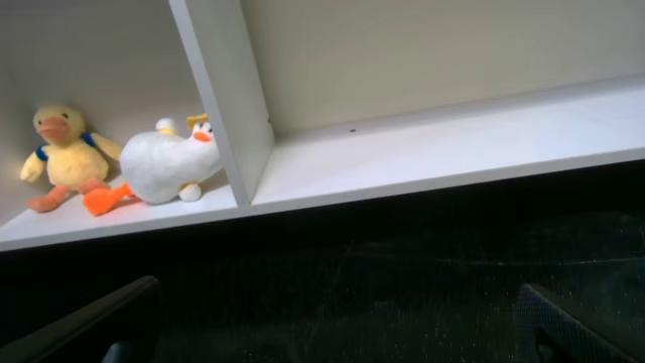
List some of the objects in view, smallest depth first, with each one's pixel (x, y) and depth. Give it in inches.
white duck plush toy: [161, 165], 12.9 in
yellow duck plush toy: [72, 157], 16.3 in

